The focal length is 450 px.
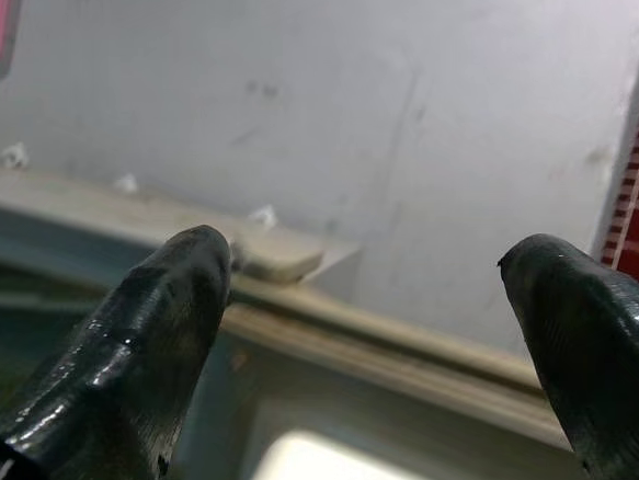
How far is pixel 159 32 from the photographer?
0.750 metres

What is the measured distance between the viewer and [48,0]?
2.509 feet

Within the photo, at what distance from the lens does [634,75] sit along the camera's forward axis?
1.762 ft

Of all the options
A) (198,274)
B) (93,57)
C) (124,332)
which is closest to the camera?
(124,332)

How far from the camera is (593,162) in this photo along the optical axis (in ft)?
1.831

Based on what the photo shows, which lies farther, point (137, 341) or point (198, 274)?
point (198, 274)

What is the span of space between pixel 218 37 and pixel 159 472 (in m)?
0.770

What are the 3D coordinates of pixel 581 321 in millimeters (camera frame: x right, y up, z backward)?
(43, -14, -73)

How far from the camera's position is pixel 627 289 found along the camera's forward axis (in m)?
0.068

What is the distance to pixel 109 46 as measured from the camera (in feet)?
2.501

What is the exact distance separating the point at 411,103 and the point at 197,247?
1.916ft

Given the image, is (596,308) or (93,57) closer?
(596,308)

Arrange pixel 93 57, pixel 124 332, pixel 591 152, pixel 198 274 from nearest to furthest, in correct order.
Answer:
pixel 124 332
pixel 198 274
pixel 591 152
pixel 93 57

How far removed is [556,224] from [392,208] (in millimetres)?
216

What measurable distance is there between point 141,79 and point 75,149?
17.2 centimetres

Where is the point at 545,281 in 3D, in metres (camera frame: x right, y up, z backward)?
(0.043, -0.008, -0.083)

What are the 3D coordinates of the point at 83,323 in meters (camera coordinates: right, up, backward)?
(-0.034, -0.012, -0.065)

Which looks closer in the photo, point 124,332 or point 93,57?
point 124,332

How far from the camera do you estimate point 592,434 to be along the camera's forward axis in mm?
70

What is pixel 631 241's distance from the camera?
21.27 inches

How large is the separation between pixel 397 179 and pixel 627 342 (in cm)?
57.6

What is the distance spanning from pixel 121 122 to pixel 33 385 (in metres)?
0.808

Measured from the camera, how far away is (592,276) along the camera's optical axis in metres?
0.073
